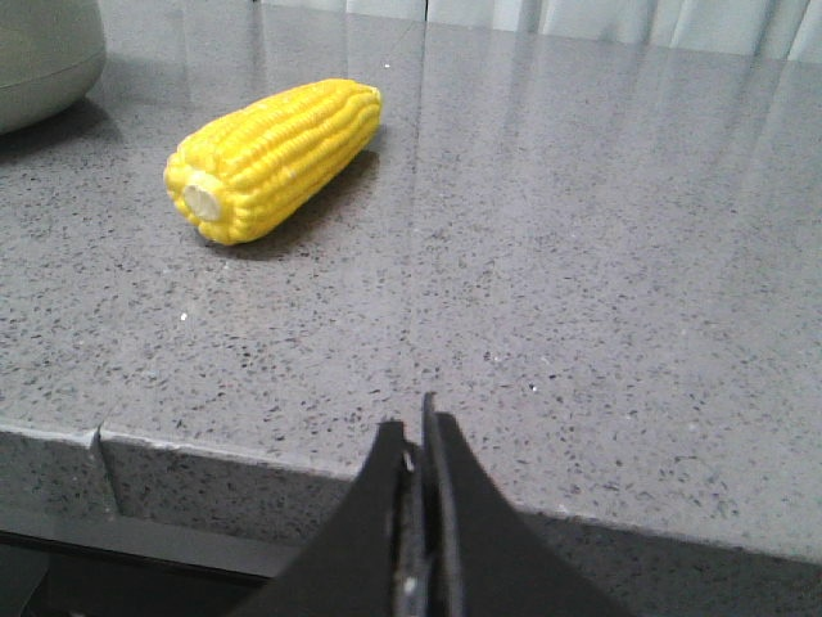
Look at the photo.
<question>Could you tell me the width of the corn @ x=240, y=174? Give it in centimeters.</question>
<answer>around 4.7 centimeters</answer>
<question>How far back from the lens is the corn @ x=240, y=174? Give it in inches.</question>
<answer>around 9.9 inches</answer>
